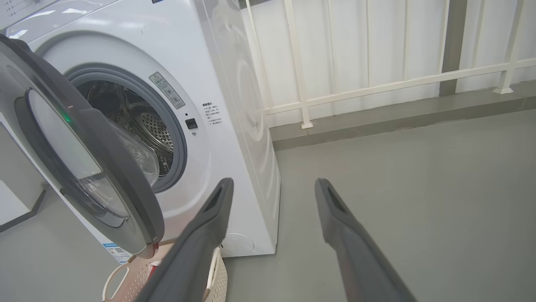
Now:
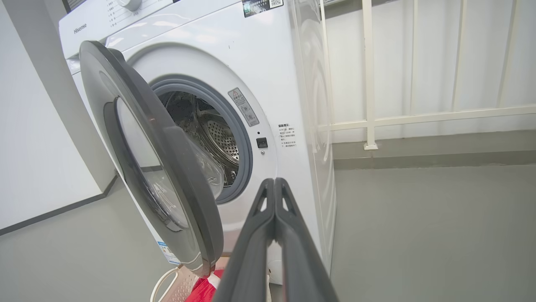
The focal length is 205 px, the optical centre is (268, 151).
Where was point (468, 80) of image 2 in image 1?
[379, 59]
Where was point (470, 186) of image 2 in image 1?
[386, 147]
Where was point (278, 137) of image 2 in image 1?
[204, 116]
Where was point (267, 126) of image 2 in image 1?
[193, 106]
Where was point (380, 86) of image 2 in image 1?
[308, 69]
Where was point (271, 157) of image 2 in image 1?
[202, 136]
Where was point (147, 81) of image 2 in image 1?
[61, 72]
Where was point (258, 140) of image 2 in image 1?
[187, 121]
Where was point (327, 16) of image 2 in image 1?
[252, 4]
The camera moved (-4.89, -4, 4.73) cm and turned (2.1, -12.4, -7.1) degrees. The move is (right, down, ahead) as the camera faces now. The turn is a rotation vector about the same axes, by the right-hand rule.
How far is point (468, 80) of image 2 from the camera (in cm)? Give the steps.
Match in image 1: (379, 59)
Lens distortion: too large to triangulate
Estimated depth: about 93.3 cm
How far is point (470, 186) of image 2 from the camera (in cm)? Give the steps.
Match in image 1: (386, 147)
Lens distortion: too large to triangulate
Estimated depth: about 81.2 cm
